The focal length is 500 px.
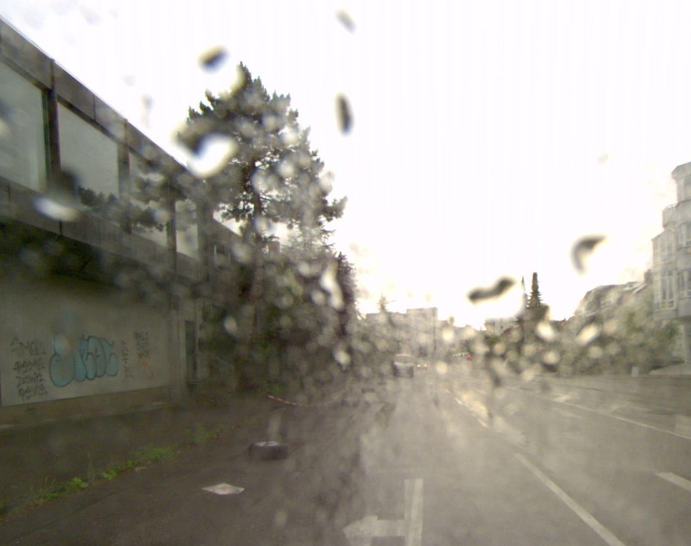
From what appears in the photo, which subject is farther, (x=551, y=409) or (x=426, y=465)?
(x=551, y=409)

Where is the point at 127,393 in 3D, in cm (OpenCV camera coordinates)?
(-617, 357, 1512)

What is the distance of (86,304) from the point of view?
45.7 feet

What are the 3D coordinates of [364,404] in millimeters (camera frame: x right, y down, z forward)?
(759, 4858, 18100)

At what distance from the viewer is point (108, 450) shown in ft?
28.9

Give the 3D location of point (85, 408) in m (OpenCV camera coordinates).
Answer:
(-6.43, 3.49, 13.23)

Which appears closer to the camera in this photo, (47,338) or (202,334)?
(47,338)

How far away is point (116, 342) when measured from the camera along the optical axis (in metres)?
14.9

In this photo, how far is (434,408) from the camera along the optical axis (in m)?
15.8

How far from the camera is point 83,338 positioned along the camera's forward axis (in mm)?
13565

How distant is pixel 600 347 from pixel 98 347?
43513 millimetres

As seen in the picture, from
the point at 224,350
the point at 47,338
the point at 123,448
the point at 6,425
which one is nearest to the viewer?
the point at 123,448

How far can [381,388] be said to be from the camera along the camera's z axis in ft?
89.7

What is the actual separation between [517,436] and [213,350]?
45.9 ft

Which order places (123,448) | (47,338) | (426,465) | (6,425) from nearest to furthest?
(426,465)
(123,448)
(6,425)
(47,338)

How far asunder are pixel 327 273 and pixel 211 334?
10.6 metres

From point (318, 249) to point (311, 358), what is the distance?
9.62 metres

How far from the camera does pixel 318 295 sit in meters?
30.5

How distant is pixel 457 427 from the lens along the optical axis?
1124 cm

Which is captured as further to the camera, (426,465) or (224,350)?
(224,350)

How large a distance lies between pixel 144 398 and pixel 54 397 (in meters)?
3.89

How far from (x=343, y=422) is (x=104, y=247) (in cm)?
692

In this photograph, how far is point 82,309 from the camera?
1367 cm
